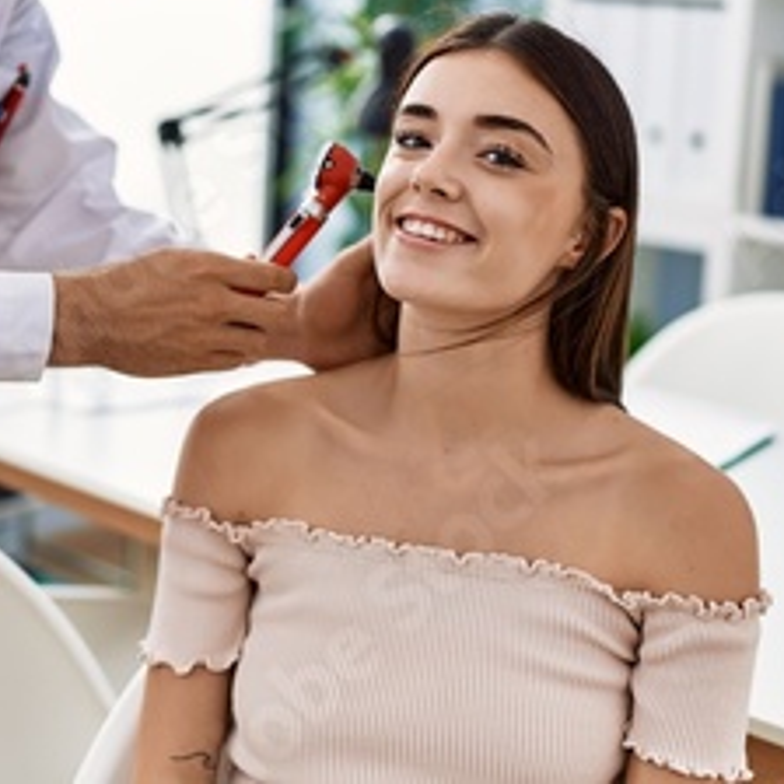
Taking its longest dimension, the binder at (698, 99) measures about 0.3 m.
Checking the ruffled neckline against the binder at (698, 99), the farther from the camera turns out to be the binder.
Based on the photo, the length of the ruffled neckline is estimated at 0.5 m.
